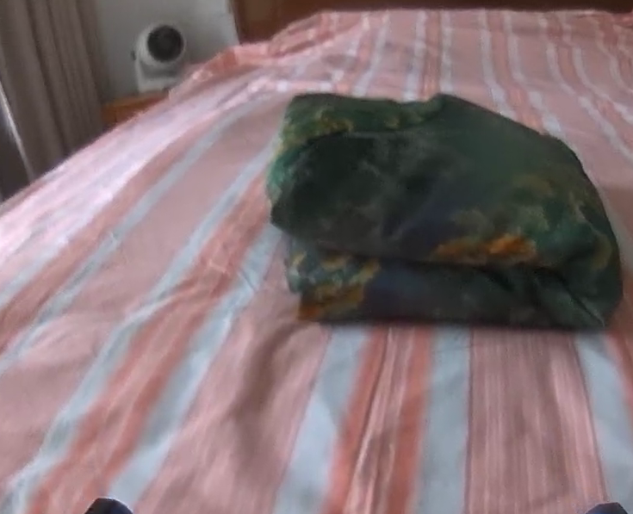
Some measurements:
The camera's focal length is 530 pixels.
Measured from the camera, the wide bed seen at <205, 438> is 339 mm away.
Depth-wise, of the point at <35, 250> and the point at <436, 413>, the nearer is the point at <436, 413>.
The point at <86, 229> and the wide bed seen at <205, 438> sit about 437 mm from each other.
From the viewpoint of this photo, the point at <202, 65> is 1880 mm away.
The point at <154, 30> is at a depth of 2043 mm.
Between the point at <623, 144> and the point at <365, 178>, the greater distance from the camera belongs to the point at <623, 144>.
Measured point to point, the point at <35, 250> and the point at <202, 65> are 1418 mm apart.
The real-world distance between the point at <436, 413> and the point at <623, 144> is approximately 727 mm.
